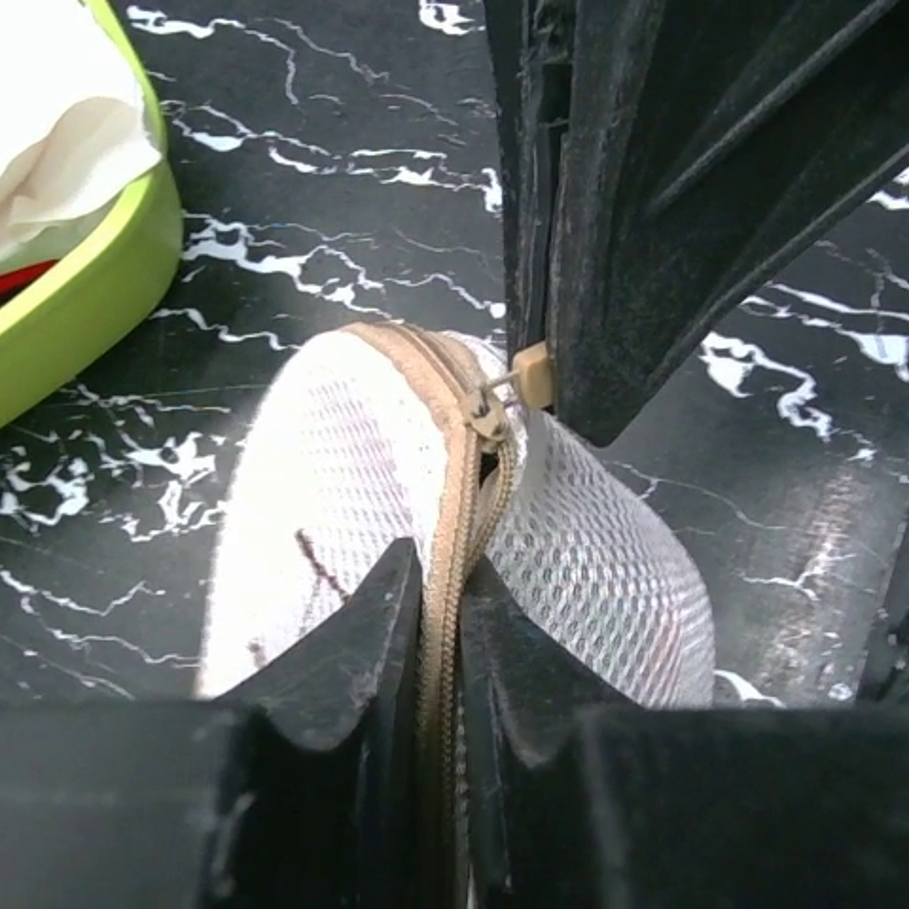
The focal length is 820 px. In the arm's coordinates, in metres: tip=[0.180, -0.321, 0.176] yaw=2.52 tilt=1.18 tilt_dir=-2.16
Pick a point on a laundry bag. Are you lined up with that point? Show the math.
Laundry bag: pixel (391, 421)
Where the gripper would land if lowered straight down: (440, 565)
Gap right in the image ≈ -0.008 m
Gap up in the image ≈ 0.023 m
Image right, in the arm's axes = (cos(yaw), sin(yaw)) = (cos(2.52), sin(2.52)) = (-0.813, 0.582)
Image up, in the arm's axes = (-sin(yaw), cos(yaw)) = (-0.582, -0.813)
Move = gap right × image right + gap up × image up = -0.008 × (-0.813, 0.582) + 0.023 × (-0.582, -0.813) = (-0.007, -0.023) m
New position = tip + move = (0.180, -0.321) + (-0.007, -0.023) = (0.173, -0.344) m
Length of the move = √((-0.007)² + (-0.023)²) = 0.024 m
Lined up (within 0.02 m)? 0.024 ≥ 0.02, so no
